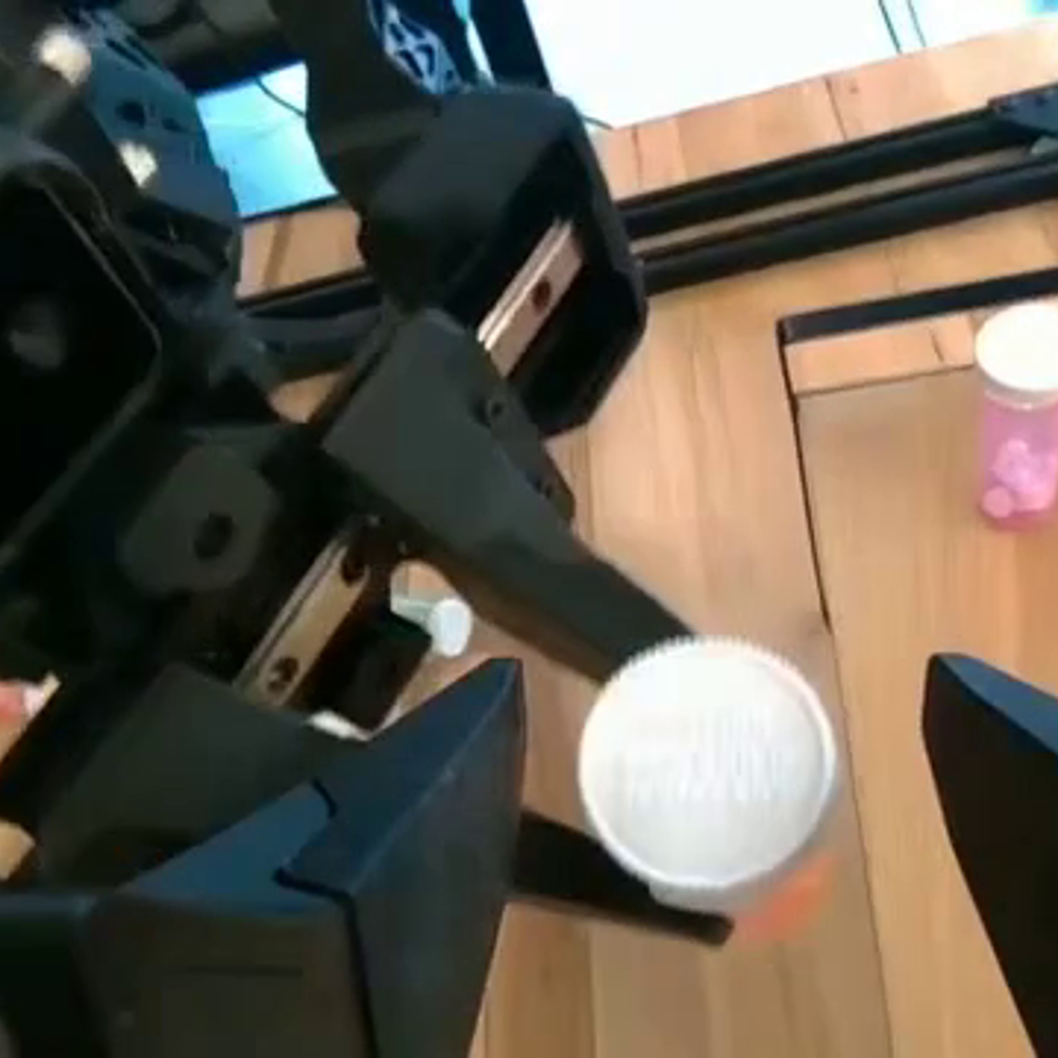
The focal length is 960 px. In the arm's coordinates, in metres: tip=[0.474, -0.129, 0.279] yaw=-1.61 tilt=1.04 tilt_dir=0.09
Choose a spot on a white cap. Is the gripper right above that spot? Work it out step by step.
White cap: pixel (709, 768)
Going straight down, the gripper lands at: (741, 692)
Offset right in the image: about -0.003 m
Offset up in the image: about -0.011 m
Image right, in the arm's axes = (cos(yaw), sin(yaw)) = (cos(-1.61), sin(-1.61)) = (-0.039, -0.999)
Image up, in the arm's axes = (-sin(yaw), cos(yaw)) = (0.999, -0.039)
Move = offset right * image right + offset up * image up = -0.003 * (-0.039, -0.999) + (-0.011) * (0.999, -0.039) = (-0.011, 0.003) m
New position = tip + move = (0.474, -0.129) + (-0.011, 0.003) = (0.463, -0.126) m
Distance to move = sqrt((-0.011)^2 + 0.003^2) = 0.011 m
Lined up (within 0.02 m)? 0.011 < 0.02, so yes
